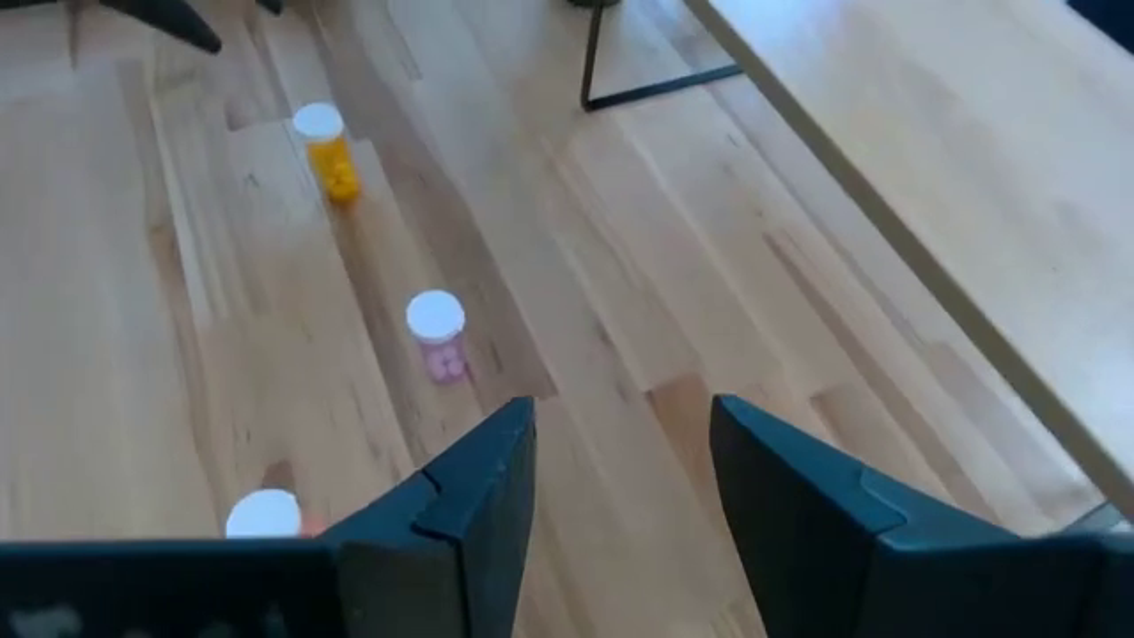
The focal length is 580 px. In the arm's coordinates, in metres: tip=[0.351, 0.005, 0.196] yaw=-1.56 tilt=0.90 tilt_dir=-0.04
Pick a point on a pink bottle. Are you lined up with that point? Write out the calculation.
Pink bottle: pixel (434, 312)
Spot straight below the gripper: (571, 569)
Gap right in the image ≈ -0.071 m
Gap up in the image ≈ 0.106 m
Image right, in the arm's axes = (cos(yaw), sin(yaw)) = (cos(-1.56), sin(-1.56)) = (0.011, -1.000)
Image up, in the arm's axes = (-sin(yaw), cos(yaw)) = (1.000, 0.011)
Move = gap right × image right + gap up × image up = -0.071 × (0.011, -1.000) + 0.106 × (1.000, 0.011) = (0.105, 0.072) m
New position = tip + move = (0.351, 0.005) + (0.105, 0.072) = (0.456, 0.077) m
Distance to move = √(0.105² + 0.072²) = 0.127 m
Lined up (within 0.02 m)? 0.127 ≥ 0.02, so no
